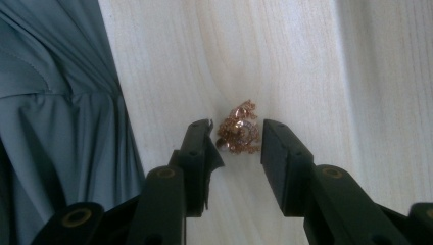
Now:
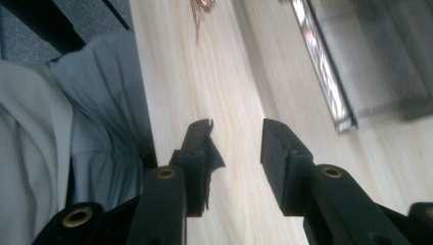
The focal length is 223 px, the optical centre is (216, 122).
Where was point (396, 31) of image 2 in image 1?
out of view
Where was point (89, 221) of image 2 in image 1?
on the gripper
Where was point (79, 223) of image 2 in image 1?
on the gripper
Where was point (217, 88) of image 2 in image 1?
out of view
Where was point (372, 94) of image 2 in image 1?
out of view
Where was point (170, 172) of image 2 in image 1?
on the gripper
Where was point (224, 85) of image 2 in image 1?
out of view
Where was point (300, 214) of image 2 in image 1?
on the gripper
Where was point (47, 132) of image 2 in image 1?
out of view
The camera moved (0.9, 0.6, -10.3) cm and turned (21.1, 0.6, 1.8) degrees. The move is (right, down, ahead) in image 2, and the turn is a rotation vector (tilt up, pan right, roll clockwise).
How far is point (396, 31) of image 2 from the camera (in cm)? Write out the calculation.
Same point in image 1: out of view, so can't triangulate
Depth ~ 21.7 cm
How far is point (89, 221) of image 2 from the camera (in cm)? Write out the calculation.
Same point in image 1: it moves with the camera, so can't triangulate
Depth ~ 5.6 cm
